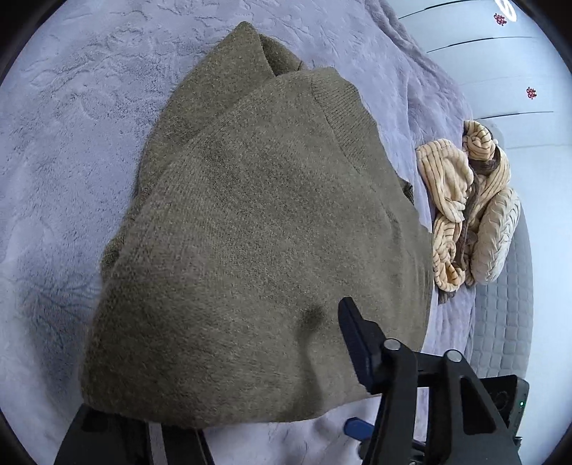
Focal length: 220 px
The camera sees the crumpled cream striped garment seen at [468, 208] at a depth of 48.0 cm.
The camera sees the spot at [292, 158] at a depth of 12.8 cm.
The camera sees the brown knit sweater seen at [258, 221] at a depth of 11.6 cm.
